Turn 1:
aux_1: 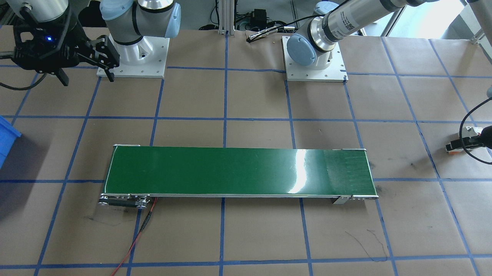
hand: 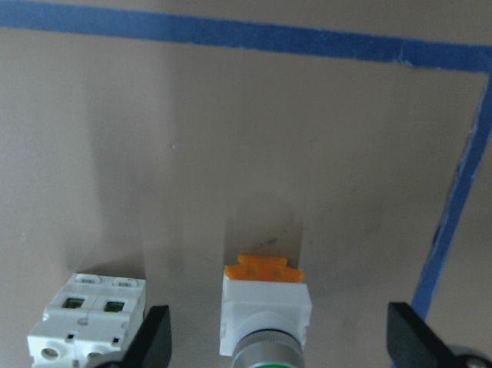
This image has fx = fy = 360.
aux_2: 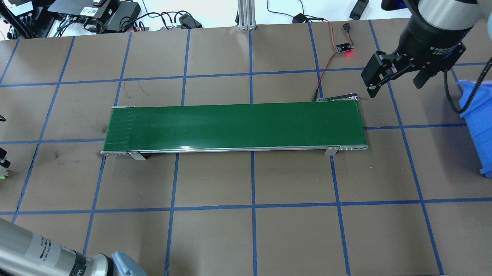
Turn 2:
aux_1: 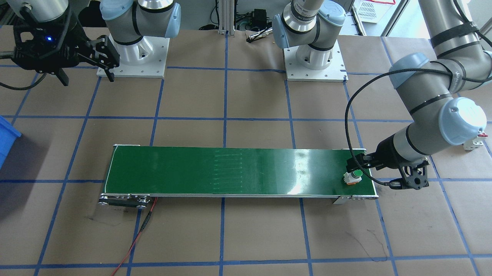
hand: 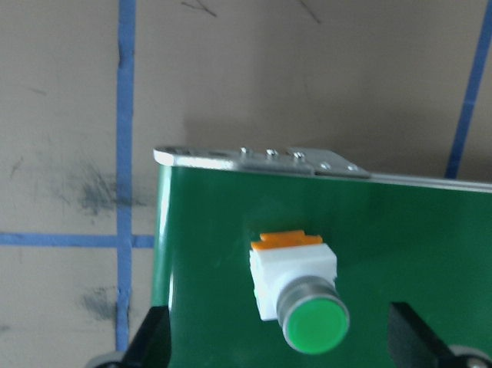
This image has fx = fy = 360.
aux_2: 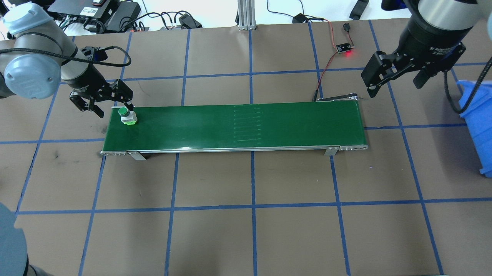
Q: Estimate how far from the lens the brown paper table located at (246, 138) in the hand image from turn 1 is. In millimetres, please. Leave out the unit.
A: 151
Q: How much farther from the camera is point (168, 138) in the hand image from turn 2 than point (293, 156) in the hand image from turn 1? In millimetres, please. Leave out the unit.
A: 87
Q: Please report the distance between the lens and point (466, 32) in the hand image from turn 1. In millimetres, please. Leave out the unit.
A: 137
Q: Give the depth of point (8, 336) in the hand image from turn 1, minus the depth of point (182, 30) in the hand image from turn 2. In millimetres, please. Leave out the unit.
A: -34
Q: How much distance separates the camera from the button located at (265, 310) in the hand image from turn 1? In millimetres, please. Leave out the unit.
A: 142
